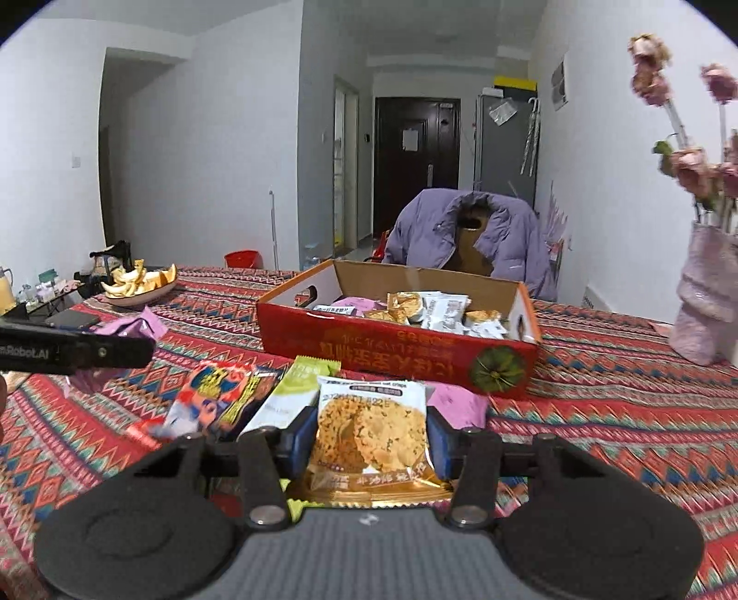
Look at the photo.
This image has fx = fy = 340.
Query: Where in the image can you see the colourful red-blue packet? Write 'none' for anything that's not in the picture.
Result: x=217, y=402
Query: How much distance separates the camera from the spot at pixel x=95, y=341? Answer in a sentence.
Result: In camera coordinates, the spot at pixel x=95, y=341 has a depth of 13.0 centimeters.
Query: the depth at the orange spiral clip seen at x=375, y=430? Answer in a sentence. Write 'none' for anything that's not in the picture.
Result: none
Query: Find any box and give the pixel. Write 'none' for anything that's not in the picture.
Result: x=392, y=346
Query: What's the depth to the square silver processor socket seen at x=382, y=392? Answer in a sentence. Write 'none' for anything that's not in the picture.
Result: none
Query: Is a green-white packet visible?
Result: Yep.
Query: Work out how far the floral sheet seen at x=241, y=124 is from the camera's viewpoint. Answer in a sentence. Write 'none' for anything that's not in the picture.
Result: none
